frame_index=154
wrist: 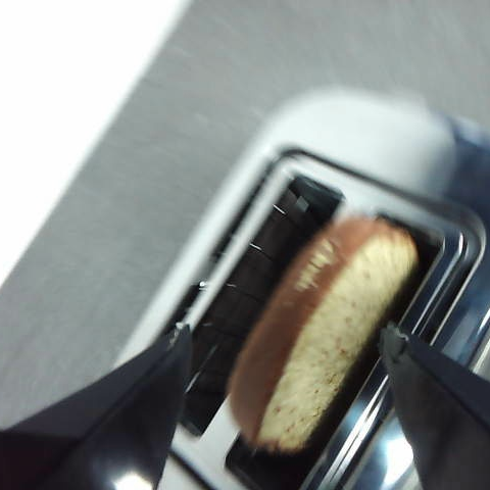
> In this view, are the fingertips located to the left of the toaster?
Yes.
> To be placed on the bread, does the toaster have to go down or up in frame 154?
down
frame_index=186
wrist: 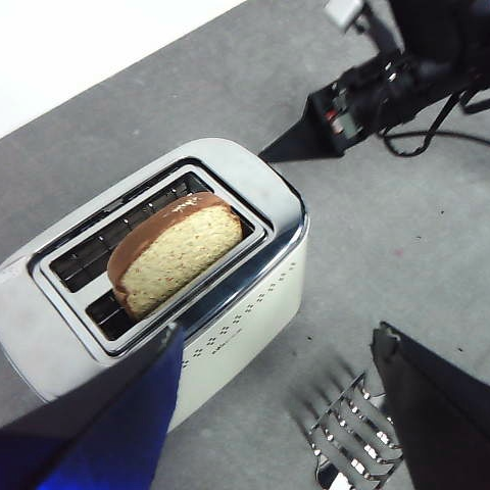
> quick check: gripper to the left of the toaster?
No.
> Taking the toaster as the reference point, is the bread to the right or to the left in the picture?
right
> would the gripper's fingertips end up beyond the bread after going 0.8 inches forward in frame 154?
No.
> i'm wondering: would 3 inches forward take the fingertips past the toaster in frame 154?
No.
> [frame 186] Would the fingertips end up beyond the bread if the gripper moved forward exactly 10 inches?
Yes.
